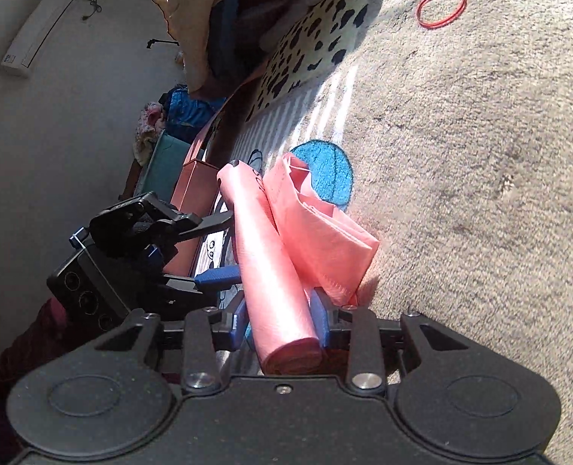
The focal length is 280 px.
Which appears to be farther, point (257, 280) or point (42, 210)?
point (42, 210)

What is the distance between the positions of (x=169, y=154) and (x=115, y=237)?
138.9 cm

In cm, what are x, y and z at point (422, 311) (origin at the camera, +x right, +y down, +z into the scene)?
(5.1, 3.0, 9.4)

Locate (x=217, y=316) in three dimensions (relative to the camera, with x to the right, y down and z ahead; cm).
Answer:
(-2.5, 3.0, 9.6)

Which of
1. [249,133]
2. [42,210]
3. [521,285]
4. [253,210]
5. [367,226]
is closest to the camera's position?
[521,285]

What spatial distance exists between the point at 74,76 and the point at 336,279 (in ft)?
7.796

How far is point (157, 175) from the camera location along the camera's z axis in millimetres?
1417

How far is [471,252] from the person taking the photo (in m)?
0.082

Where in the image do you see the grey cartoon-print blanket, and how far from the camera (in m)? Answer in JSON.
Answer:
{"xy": [472, 177], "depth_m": 0.088}

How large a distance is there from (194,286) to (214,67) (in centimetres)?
71.3

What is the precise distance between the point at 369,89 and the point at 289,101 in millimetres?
148

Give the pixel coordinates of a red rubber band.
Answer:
(439,7)

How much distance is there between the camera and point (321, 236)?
0.126 meters

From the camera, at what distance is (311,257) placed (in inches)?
5.08

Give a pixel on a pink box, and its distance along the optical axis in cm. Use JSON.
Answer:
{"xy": [192, 188], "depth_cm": 48.2}

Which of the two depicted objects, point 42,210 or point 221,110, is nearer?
point 221,110

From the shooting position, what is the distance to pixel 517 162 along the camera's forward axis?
0.071 m

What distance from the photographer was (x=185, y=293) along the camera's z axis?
0.747ft

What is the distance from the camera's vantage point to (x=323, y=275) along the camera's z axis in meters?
0.126

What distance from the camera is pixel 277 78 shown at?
1.209 feet
